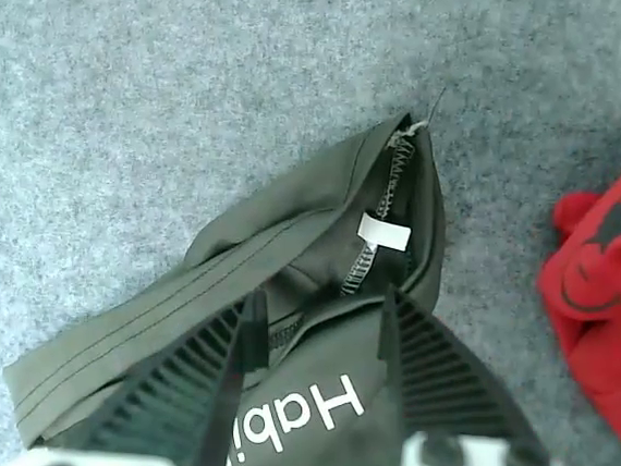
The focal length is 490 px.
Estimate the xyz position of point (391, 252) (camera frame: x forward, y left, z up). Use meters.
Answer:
(0.200, -0.033, -0.008)

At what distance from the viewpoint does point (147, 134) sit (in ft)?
0.811

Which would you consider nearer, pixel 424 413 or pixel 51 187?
pixel 424 413

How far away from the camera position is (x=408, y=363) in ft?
0.331

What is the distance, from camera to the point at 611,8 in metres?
0.224

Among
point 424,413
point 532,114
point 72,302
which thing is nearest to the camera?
point 424,413

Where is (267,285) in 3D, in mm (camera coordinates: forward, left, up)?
(218, 19, -24)

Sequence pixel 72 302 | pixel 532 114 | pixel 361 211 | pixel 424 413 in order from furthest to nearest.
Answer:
pixel 72 302
pixel 532 114
pixel 361 211
pixel 424 413

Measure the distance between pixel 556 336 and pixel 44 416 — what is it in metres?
0.239

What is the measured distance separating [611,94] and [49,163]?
274 millimetres

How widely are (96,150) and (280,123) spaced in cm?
9.7

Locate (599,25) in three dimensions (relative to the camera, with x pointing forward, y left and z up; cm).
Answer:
(22.5, -13.1, 9.4)

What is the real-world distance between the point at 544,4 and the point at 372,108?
0.090m

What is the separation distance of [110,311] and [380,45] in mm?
177

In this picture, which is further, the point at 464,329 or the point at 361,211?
the point at 464,329

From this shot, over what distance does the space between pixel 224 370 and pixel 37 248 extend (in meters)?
0.199

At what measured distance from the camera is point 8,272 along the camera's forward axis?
0.839 feet

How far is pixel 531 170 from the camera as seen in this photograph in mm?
229

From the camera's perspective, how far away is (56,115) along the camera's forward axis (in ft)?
0.826

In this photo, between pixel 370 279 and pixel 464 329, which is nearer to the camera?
pixel 370 279

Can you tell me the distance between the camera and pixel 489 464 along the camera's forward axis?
7.5cm

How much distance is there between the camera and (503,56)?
229 millimetres

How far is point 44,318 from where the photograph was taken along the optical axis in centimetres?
25.4
